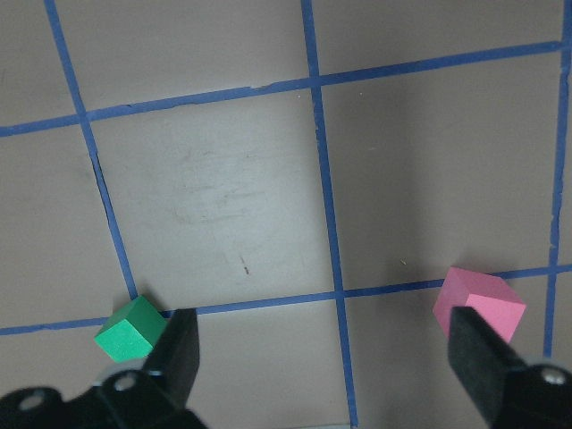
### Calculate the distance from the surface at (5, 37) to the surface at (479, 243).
Approximately 52.6 cm.

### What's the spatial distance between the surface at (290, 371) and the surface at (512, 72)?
About 41.0 cm.

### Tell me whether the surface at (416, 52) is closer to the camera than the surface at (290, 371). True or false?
True.

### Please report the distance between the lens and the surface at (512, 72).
It's about 40.0 cm away.

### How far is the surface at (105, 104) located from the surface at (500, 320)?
45.0 cm or so.

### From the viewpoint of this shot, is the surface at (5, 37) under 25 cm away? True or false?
False.

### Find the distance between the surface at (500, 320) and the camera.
It's 41.5 cm away.

